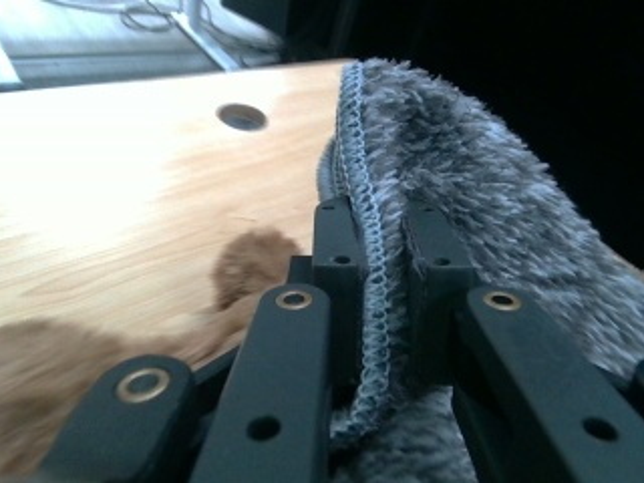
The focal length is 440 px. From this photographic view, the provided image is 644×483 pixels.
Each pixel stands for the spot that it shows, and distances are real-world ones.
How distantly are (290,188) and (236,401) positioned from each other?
33.9cm

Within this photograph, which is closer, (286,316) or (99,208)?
(286,316)

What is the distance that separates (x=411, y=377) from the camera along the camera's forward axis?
0.092 meters

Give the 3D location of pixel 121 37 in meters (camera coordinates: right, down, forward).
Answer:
(-0.785, -0.804, 1.741)

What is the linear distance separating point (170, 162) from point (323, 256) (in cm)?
31.9

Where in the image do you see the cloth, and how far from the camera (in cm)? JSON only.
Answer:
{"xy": [484, 192], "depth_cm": 13.0}

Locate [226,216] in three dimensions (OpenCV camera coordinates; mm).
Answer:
(-74, -20, 343)

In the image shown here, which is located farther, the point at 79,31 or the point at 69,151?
the point at 79,31

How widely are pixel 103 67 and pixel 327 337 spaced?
1799 millimetres

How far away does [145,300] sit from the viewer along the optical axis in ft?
0.902

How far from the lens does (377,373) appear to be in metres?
0.089

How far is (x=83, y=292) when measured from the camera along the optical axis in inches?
10.57

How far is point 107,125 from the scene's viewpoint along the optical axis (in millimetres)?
383

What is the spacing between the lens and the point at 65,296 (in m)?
0.264

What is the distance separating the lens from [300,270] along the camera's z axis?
95mm

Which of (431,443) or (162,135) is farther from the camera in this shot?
(162,135)

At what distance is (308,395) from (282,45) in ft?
6.318

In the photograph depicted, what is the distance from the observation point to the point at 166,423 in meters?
0.054
